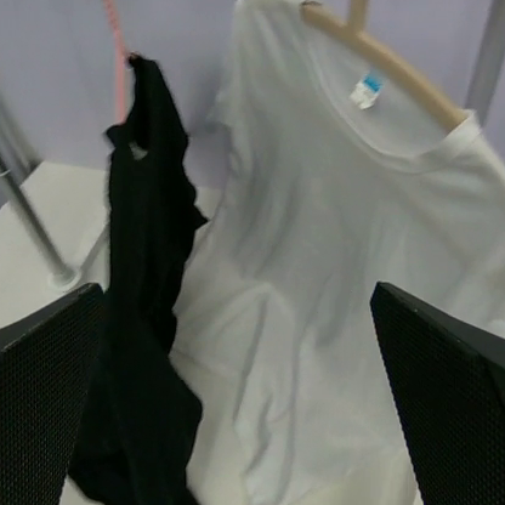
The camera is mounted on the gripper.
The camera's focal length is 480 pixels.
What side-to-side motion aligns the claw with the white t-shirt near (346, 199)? 11.3 centimeters to the right.
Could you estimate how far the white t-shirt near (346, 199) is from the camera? 48.8 centimeters.
